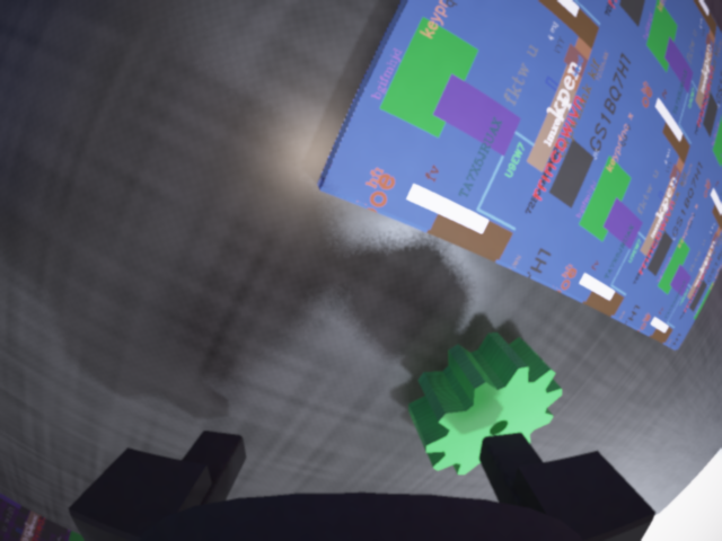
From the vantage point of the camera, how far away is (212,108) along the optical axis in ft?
0.223

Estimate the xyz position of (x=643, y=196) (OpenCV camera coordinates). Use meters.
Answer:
(0.094, -0.024, 0.090)

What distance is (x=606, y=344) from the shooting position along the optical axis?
129 millimetres

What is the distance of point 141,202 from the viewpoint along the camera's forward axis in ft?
0.237

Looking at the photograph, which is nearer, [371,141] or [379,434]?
[371,141]

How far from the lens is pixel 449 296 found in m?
0.100

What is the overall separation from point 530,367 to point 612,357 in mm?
74

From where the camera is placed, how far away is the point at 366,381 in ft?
0.349

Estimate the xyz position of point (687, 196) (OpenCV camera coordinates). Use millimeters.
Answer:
(128, -29, 95)

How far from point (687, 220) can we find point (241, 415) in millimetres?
184

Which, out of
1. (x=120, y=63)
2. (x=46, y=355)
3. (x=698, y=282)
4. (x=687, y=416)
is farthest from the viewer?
(x=687, y=416)

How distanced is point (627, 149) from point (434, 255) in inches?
2.75

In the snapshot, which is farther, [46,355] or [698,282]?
[698,282]

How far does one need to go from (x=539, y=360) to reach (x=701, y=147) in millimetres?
110

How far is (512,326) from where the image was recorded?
0.360 ft

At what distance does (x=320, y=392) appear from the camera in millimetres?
105

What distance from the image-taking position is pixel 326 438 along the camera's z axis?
11.4cm
